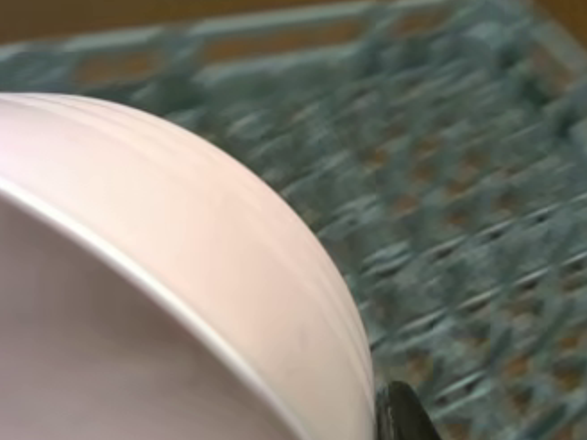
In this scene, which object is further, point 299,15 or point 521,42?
point 521,42

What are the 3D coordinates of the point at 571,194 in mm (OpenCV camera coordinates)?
(239, -22, 471)

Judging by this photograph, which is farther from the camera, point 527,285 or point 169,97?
point 169,97

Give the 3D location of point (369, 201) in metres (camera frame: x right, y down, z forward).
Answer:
(0.062, -0.015, 0.465)

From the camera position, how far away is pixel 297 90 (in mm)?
527

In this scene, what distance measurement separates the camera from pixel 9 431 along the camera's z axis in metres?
0.127

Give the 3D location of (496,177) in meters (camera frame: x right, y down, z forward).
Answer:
(0.176, -0.036, 0.483)

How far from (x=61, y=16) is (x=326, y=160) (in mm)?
271

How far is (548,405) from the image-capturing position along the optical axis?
1.221 feet

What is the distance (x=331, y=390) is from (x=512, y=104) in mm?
526

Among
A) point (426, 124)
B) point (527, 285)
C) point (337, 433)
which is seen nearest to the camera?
point (337, 433)

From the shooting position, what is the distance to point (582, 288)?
422mm

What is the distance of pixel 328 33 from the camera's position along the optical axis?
517 mm

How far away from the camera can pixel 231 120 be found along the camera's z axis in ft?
1.649

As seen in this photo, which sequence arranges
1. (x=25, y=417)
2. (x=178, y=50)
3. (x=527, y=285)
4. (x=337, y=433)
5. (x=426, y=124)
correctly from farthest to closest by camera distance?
(x=426, y=124) → (x=178, y=50) → (x=527, y=285) → (x=25, y=417) → (x=337, y=433)

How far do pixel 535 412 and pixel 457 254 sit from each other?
0.414ft

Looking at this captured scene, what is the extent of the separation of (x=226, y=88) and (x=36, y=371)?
1.322ft

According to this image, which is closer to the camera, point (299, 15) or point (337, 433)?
point (337, 433)

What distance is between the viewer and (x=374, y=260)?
0.434 meters

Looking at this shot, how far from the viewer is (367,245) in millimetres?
442

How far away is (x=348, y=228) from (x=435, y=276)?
3.02 inches

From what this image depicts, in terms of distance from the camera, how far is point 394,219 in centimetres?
45.7

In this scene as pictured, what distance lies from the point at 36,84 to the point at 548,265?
1.335 ft
